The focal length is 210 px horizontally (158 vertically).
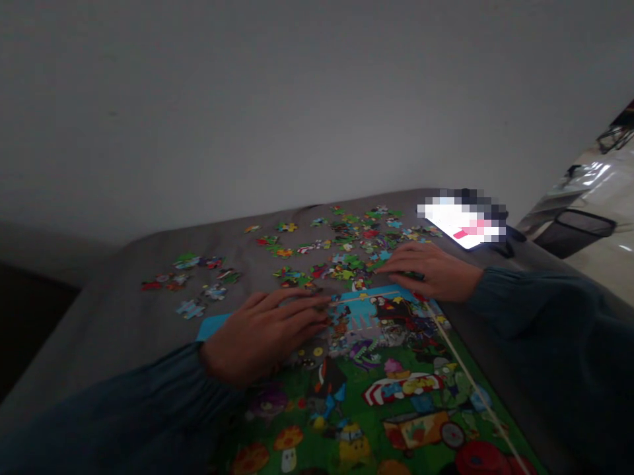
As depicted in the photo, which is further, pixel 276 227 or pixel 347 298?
pixel 276 227

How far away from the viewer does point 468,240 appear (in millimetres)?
328

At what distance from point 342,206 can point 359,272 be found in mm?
218

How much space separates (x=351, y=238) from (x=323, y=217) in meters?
0.097

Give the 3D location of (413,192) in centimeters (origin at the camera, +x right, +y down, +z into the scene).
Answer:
(22.1, -13.9, 45.6)

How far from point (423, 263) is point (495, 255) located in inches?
6.85

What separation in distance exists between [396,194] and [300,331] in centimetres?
40.7

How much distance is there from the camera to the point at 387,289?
11.33 inches

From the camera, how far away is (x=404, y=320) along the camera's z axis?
24.6 centimetres

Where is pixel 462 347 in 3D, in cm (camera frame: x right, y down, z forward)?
(15.9, 16.3, 20.6)

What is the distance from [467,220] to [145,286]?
60.6 cm

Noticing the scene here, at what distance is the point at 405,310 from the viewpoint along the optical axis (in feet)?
0.841

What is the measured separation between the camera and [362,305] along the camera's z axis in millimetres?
274

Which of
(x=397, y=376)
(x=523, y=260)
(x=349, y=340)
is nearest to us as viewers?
(x=397, y=376)

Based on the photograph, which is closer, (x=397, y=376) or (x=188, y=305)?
(x=397, y=376)

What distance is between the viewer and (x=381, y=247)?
1.155 ft

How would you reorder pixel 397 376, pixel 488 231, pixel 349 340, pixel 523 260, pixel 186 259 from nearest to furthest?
pixel 397 376 → pixel 349 340 → pixel 523 260 → pixel 488 231 → pixel 186 259

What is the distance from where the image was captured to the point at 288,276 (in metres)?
0.335

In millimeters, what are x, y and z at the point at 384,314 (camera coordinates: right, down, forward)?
(86, 132, 258)

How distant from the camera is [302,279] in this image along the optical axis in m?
0.327

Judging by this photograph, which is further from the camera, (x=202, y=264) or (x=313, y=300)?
(x=202, y=264)

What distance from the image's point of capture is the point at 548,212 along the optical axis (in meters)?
1.016

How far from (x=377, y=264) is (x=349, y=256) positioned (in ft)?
0.164
